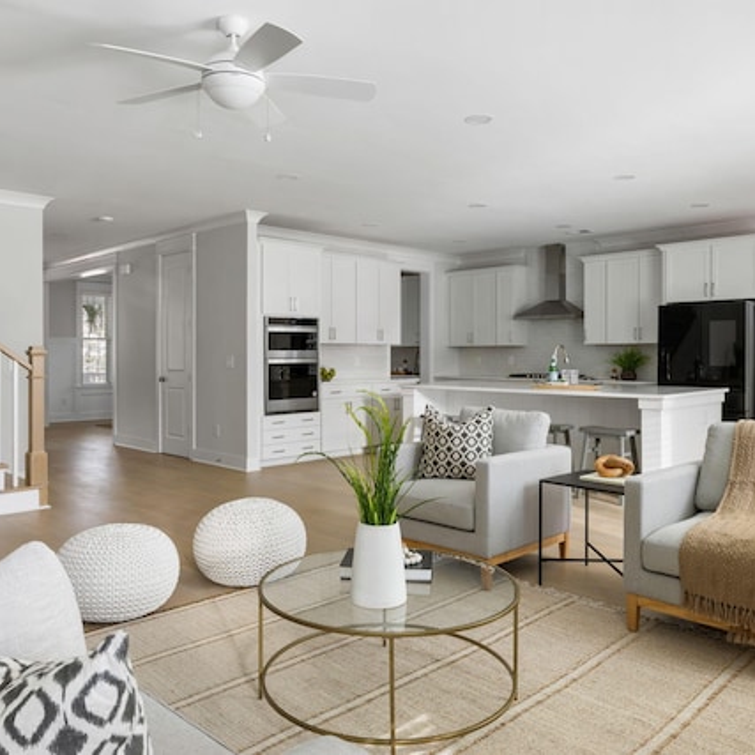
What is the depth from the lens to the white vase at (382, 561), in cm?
224.4
